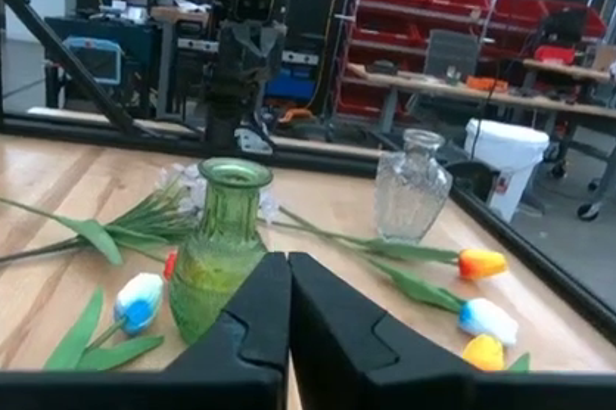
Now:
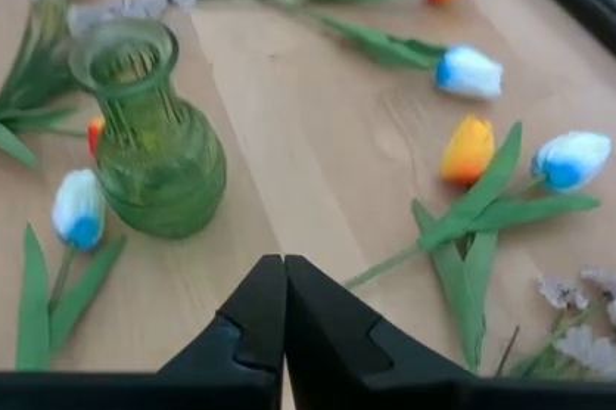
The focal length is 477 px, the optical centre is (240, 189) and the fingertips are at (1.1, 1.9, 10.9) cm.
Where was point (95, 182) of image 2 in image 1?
[161, 283]
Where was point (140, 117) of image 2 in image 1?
[231, 206]
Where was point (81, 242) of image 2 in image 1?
[131, 321]
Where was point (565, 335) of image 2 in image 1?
out of view
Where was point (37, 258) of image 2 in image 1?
[96, 309]
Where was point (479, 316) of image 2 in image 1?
out of view
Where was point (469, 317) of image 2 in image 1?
out of view
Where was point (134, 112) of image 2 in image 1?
[227, 205]
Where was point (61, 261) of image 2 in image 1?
[108, 327]
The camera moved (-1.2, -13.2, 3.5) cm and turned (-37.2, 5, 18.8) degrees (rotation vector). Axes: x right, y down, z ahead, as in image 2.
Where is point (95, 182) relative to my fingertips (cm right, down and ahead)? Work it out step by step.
In image 1: (161, 283)
Lens distortion: small
With the camera's turn undone = (161, 283) rotated by (37.2, -5, -18.8) degrees = (92, -7)
Shift in y = -7 - 182 = -189 px
Pixels from centre = -7 - 189 = -196 px
Depth = (focal length × move down - pixels from centre × move ahead) / shift = (477 × (-13.2) - (-196) × 3.5) / (-189) = (-6296.4 - (-686)) / (-189) = -5610.4 / (-189) = 29.7 cm
Right of the camera = (x - centre x) × depth / focal length = (95 - 240) × 29.7 / 477 = -9.0 cm
Down from the camera = (y - centre y) × depth / focal length = (182 - 189) × 29.7 / 477 = -0.4 cm
Offset = (right, down, depth) - fingertips = (-9.0, -0.4, 29.7) - (1.1, 1.9, 10.9) = (-10.1, -2.3, 18.8) cm
Between the fingers? no
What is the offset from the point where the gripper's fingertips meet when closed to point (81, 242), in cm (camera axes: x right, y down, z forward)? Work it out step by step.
In image 1: (131, 321)
Lens distortion: small
With the camera's turn undone = (131, 321) rotated by (37.2, -5, -18.8) degrees = (81, 42)
Shift in y = 42 - 242 = -200 px
Pixels from centre = 42 - 189 = -147 px
Depth = (focal length × move down - pixels from centre × move ahead) / shift = (477 × (-13.2) - (-147) × 3.5) / (-200) = (-6296.4 - (-514.5)) / (-200) = -5781.9 / (-200) = 28.9 cm
Right of the camera = (x - centre x) × depth / focal length = (81 - 240) × 28.9 / 477 = -9.6 cm
Down from the camera = (y - centre y) × depth / focal length = (242 - 189) × 28.9 / 477 = 3.2 cm
Offset = (right, down, depth) - fingertips = (-9.6, 3.2, 28.9) - (1.1, 1.9, 10.9) = (-10.7, 1.3, 18.0) cm
Between the fingers? no
